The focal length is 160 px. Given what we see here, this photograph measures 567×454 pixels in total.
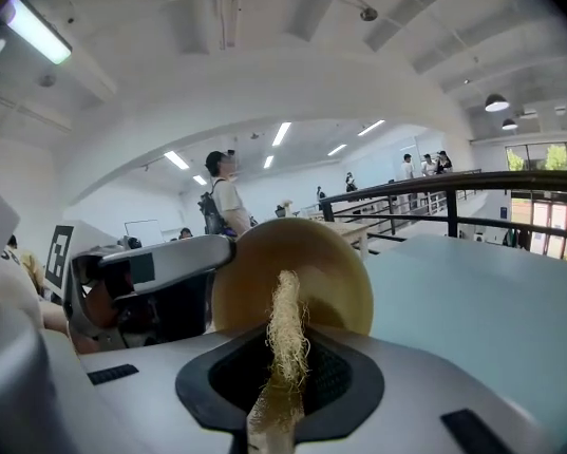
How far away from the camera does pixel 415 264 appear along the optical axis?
0.43 m

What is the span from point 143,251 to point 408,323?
413mm

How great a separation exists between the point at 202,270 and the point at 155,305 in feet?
0.23

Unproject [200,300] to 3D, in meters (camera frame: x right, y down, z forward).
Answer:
(-0.084, 0.072, 0.139)

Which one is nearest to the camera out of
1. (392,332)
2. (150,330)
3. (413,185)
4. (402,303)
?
(150,330)

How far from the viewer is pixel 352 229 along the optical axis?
1.10 m

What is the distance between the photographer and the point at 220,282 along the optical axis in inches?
5.34

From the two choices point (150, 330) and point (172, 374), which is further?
point (150, 330)

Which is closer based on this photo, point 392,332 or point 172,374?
point 172,374

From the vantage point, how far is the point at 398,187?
84.7 centimetres

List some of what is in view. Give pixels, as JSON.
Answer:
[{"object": "bowl", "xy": [315, 272]}]

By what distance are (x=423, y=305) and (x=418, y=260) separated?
0.25 metres

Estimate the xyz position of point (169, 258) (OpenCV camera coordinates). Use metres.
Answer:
(-0.083, 0.021, 0.101)

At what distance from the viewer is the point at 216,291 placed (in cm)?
13.5

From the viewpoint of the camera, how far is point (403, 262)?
46.6 cm

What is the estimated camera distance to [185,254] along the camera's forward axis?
106mm

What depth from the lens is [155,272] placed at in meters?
0.10

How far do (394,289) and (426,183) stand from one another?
709mm
